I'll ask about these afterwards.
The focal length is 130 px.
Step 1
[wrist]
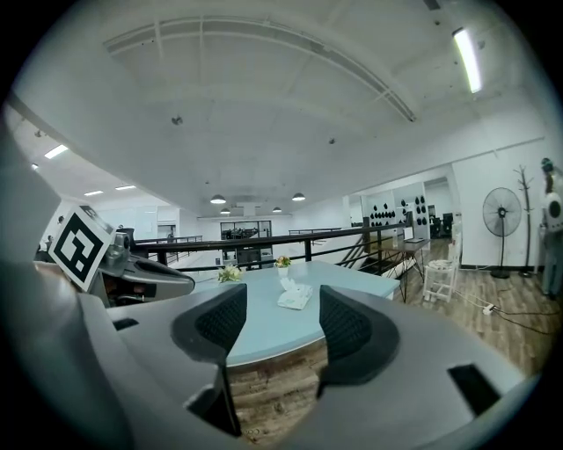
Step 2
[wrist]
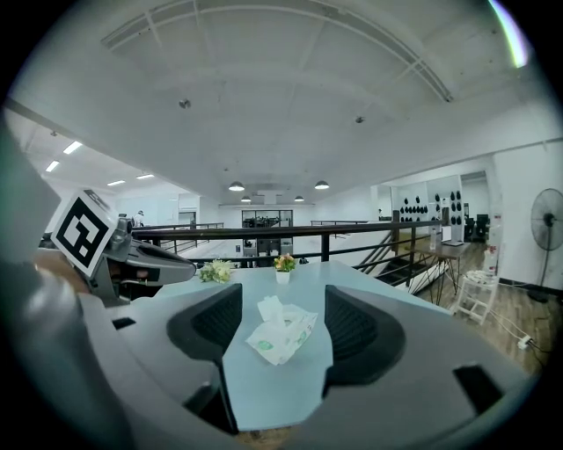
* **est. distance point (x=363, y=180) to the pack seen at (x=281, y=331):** 4.61 m
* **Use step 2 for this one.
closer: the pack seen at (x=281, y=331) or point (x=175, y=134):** The pack seen at (x=281, y=331)
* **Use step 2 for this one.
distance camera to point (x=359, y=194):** 4.46 m
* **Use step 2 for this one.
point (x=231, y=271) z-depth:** 0.77 m
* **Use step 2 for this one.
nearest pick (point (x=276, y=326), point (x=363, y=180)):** Point (x=276, y=326)
